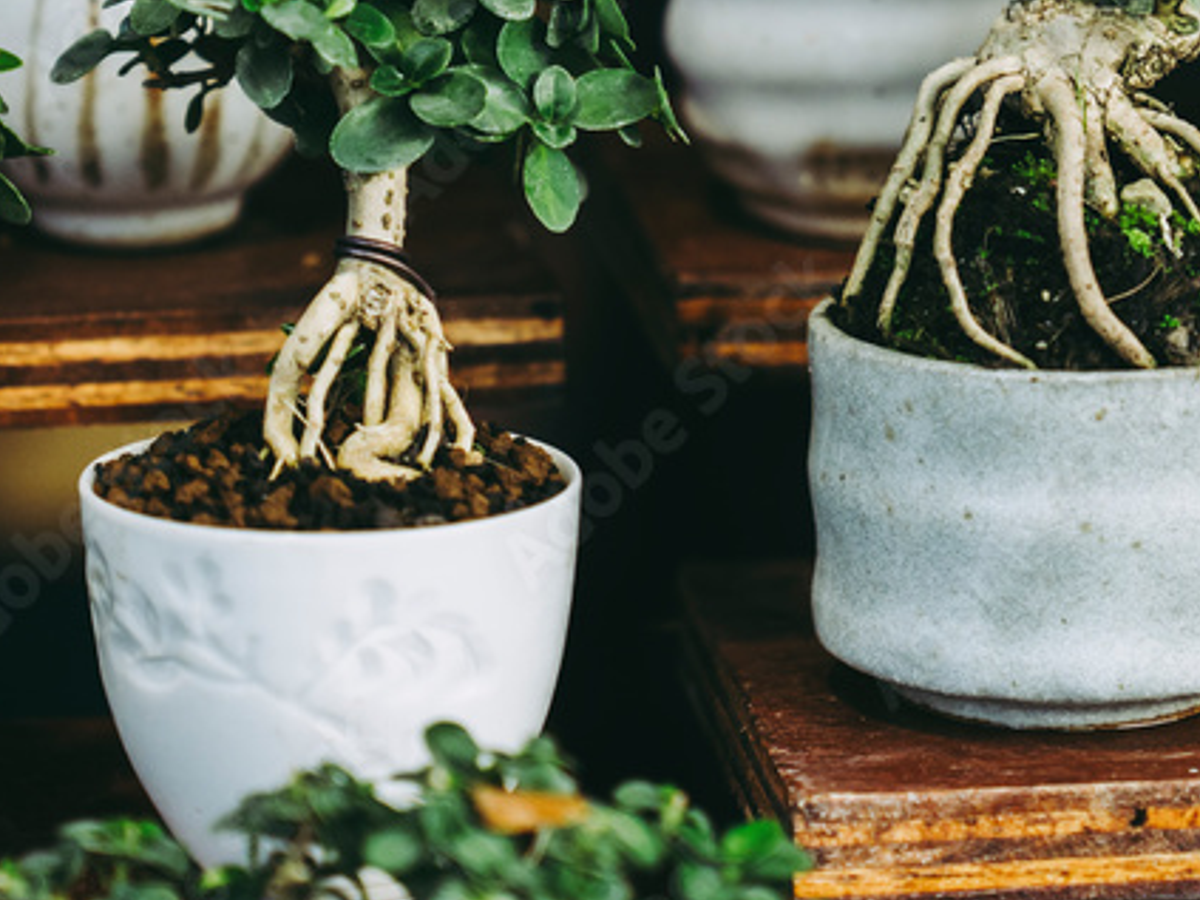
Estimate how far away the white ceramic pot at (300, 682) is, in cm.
91.4
